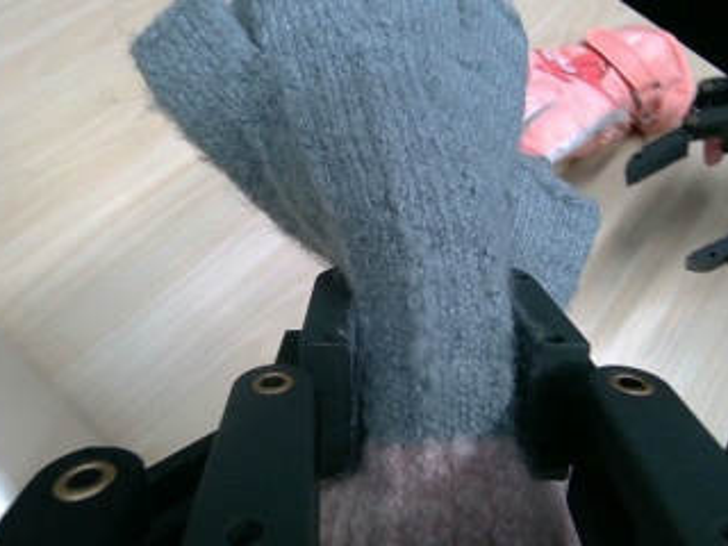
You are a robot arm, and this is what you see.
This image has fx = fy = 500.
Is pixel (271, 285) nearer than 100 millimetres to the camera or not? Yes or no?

no

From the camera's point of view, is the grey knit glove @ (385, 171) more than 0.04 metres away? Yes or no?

yes

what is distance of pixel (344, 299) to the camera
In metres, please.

0.092 metres.

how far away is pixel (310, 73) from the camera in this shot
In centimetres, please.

That's 8.8 centimetres.

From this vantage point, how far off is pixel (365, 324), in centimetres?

Its depth is about 8.5 centimetres.

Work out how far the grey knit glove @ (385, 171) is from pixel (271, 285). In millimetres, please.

Straight line: 220 millimetres.

